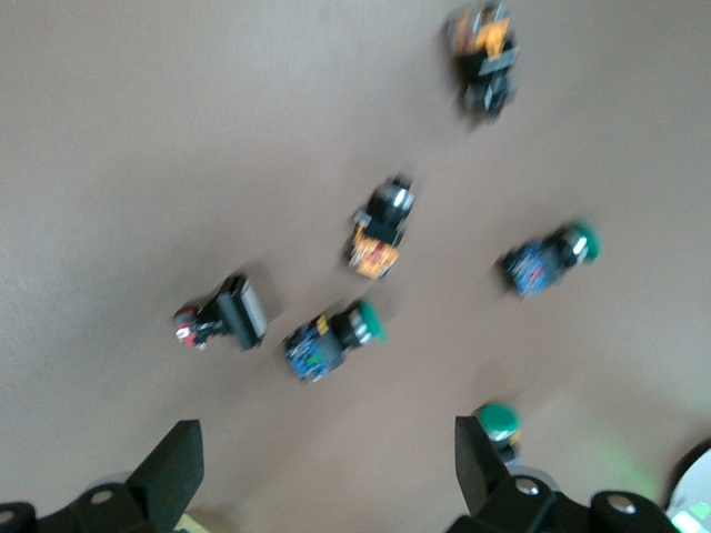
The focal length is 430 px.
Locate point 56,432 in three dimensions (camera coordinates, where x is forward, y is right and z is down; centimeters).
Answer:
(34.3, -24.3, 13.2)

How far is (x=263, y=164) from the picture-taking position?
31.3 cm

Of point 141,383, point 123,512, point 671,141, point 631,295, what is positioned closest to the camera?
point 123,512

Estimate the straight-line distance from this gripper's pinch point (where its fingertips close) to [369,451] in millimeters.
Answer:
287

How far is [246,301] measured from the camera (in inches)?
12.36

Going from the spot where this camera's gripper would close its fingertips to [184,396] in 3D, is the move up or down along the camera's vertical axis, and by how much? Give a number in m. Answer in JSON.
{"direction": "down", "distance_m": 0.048}

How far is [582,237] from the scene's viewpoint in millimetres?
367

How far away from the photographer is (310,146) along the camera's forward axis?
0.316 meters

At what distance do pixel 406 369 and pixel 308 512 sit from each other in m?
0.182

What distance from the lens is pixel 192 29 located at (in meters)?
0.275

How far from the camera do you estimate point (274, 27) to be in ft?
0.938

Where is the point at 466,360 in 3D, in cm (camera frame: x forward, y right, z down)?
(41.3, 10.4, 8.9)

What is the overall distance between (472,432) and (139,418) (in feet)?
1.048

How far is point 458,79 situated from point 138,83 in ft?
0.740

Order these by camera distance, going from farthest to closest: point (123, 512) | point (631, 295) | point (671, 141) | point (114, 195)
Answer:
point (631, 295) → point (671, 141) → point (114, 195) → point (123, 512)

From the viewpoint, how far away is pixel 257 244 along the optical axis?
0.330 meters

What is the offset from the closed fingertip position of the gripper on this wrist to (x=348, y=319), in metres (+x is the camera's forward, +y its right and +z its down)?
(0.183, 0.003, -0.019)

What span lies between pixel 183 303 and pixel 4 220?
0.127 meters

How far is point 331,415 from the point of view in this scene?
0.399 meters

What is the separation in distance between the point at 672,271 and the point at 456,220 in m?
0.257

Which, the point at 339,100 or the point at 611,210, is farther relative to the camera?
the point at 611,210

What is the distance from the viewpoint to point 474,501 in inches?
4.88

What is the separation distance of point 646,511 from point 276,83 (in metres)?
0.298

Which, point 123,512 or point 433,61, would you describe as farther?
point 433,61

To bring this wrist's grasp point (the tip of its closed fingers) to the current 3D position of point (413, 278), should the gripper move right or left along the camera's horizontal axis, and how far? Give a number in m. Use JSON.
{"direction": "right", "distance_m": 0.059}

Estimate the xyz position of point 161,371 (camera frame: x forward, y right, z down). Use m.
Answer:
(0.346, -0.159, 0.084)
